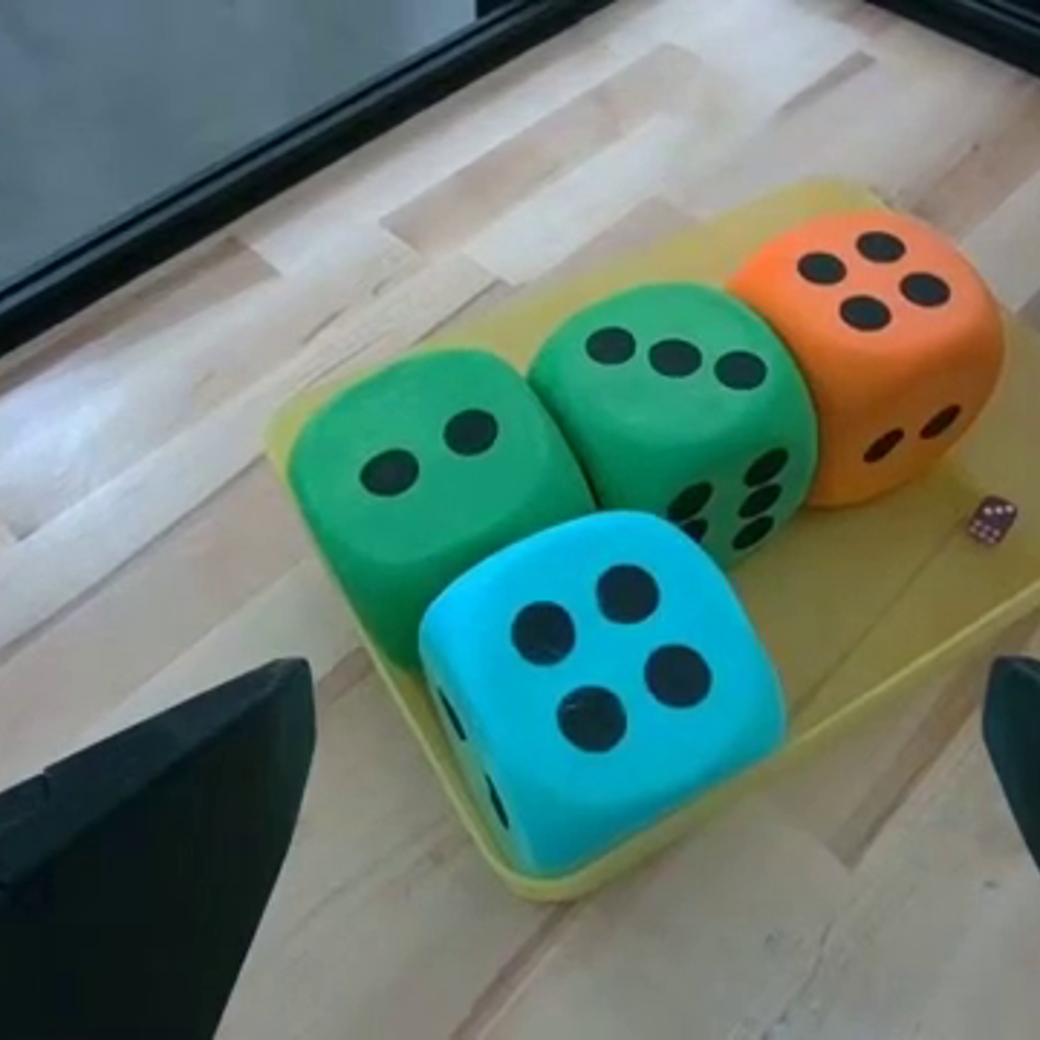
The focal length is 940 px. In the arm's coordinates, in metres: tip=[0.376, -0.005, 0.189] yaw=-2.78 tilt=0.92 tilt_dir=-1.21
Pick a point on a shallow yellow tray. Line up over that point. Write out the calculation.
Shallow yellow tray: at (882, 596)
Going straight down, the gripper lands at: (608, 957)
Offset right in the picture ≈ 0.104 m
Offset up in the picture ≈ 0.122 m
Picture right, in the arm's axes = (cos(yaw), sin(yaw)) = (cos(-2.78), sin(-2.78)) = (-0.935, -0.354)
Picture up, in the arm's axes = (-sin(yaw), cos(yaw)) = (0.354, -0.935)
Move = offset right · picture right + offset up · picture up = 0.104 · (-0.935, -0.354) + 0.122 · (0.354, -0.935) = (-0.054, -0.151) m
New position = tip + move = (0.376, -0.005) + (-0.054, -0.151) = (0.322, -0.156) m
Distance to move = √((-0.054)² + (-0.151)²) = 0.160 m
Already lined up (within 0.02 m)? 0.160 ≥ 0.02, so no
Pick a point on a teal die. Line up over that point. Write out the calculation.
Teal die: at (605, 691)
Going straight down, the gripper lands at: (608, 957)
Offset right in the picture ≈ -0.002 m
Offset up in the picture ≈ 0.049 m
Picture right, in the arm's axes = (cos(yaw), sin(yaw)) = (cos(-2.78), sin(-2.78)) = (-0.935, -0.354)
Picture up, in the arm's axes = (-sin(yaw), cos(yaw)) = (0.354, -0.935)
Move = offset right · picture right + offset up · picture up = -0.002 · (-0.935, -0.354) + 0.049 · (0.354, -0.935) = (0.019, -0.045) m
New position = tip + move = (0.376, -0.005) + (0.019, -0.045) = (0.395, -0.050) m
Distance to move = √(0.019² + (-0.045)²) = 0.049 m
Already lined up (within 0.02 m)? 0.049 ≥ 0.02, so no
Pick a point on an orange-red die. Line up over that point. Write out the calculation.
Orange-red die: at (868, 290)
Going straight down, the gripper lands at: (608, 957)
Offset right in the picture ≈ 0.090 m
Offset up in the picture ≈ 0.196 m
Picture right, in the arm's axes = (cos(yaw), sin(yaw)) = (cos(-2.78), sin(-2.78)) = (-0.935, -0.354)
Picture up, in the arm's axes = (-sin(yaw), cos(yaw)) = (0.354, -0.935)
Move = offset right · picture right + offset up · picture up = 0.090 · (-0.935, -0.354) + 0.196 · (0.354, -0.935) = (-0.015, -0.215) m
New position = tip + move = (0.376, -0.005) + (-0.015, -0.215) = (0.361, -0.220) m
Distance to move = √((-0.015)² + (-0.215)²) = 0.216 m
Already lined up (within 0.02 m)? 0.216 ≥ 0.02, so no
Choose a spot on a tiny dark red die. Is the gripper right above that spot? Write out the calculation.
Tiny dark red die: at (998, 515)
Going straight down, the gripper lands at: (608, 957)
Offset right in the picture ≈ 0.152 m
Offset up in the picture ≈ 0.152 m
Picture right, in the arm's axes = (cos(yaw), sin(yaw)) = (cos(-2.78), sin(-2.78)) = (-0.935, -0.354)
Picture up, in the arm's axes = (-sin(yaw), cos(yaw)) = (0.354, -0.935)
Move = offset right · picture right + offset up · picture up = 0.152 · (-0.935, -0.354) + 0.152 · (0.354, -0.935) = (-0.088, -0.196) m
New position = tip + move = (0.376, -0.005) + (-0.088, -0.196) = (0.288, -0.201) m
Distance to move = √((-0.088)² + (-0.196)²) = 0.215 m
Lined up (within 0.02 m)? 0.215 ≥ 0.02, so no
